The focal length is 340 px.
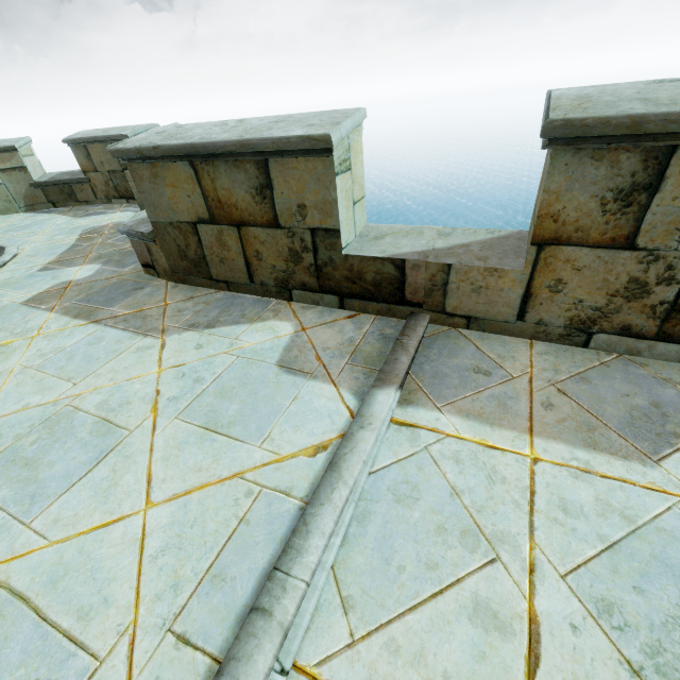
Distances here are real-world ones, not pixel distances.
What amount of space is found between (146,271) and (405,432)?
13.2ft

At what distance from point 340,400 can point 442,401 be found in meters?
0.67

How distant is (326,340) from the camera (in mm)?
2889

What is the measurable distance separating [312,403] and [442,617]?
1320 mm

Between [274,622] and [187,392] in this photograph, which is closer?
[274,622]

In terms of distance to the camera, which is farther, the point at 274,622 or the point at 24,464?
the point at 24,464

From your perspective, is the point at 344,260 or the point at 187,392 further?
the point at 344,260

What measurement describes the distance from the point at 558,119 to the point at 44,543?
3447 mm

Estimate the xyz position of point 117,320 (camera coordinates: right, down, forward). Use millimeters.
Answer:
(-2305, -204, 3521)

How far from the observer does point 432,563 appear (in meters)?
1.47

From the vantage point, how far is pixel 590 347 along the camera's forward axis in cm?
249

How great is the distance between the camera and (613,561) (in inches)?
55.9

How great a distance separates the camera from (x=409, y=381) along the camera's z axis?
2393mm

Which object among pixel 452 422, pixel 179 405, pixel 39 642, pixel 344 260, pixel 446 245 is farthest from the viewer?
pixel 344 260

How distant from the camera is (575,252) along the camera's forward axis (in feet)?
7.17

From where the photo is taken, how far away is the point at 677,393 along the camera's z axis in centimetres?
209

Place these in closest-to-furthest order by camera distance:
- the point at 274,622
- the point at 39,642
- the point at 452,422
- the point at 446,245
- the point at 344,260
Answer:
the point at 274,622
the point at 39,642
the point at 452,422
the point at 446,245
the point at 344,260

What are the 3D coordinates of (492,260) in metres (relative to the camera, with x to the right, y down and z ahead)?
(1.13, -0.58, 2.51)

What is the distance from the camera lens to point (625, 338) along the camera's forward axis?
2350 millimetres

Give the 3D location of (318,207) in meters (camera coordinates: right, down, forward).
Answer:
(-0.18, -1.08, 2.77)

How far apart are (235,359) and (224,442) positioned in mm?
841

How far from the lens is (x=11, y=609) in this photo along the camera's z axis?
148cm

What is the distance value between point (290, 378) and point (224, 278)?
1.78 meters
